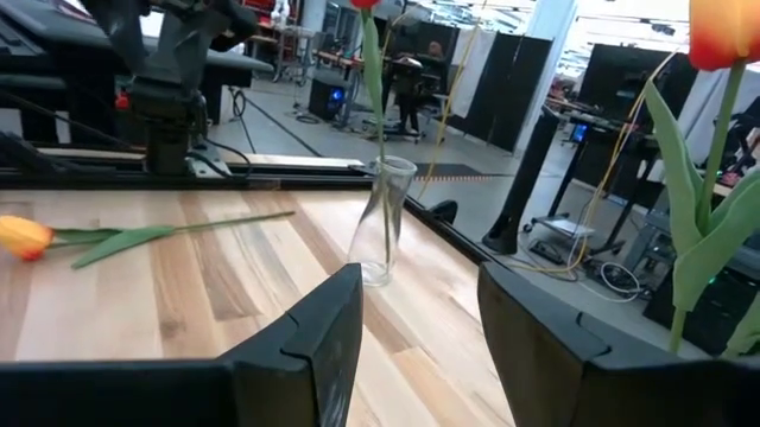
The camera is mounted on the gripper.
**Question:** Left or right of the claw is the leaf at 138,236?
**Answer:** left

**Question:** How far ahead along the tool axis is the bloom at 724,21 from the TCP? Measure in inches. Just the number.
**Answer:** 3

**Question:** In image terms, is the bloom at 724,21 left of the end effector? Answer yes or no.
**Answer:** No.

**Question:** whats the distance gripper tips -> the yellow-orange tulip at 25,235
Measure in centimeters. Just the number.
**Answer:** 41

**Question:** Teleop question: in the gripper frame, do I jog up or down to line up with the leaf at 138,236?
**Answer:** down

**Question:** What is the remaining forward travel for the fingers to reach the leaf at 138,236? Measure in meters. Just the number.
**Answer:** 0.29

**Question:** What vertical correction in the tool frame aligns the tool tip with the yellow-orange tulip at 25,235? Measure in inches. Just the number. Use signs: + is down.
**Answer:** 3

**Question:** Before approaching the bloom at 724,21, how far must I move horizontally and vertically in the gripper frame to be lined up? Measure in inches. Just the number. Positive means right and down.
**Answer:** [5, -3]

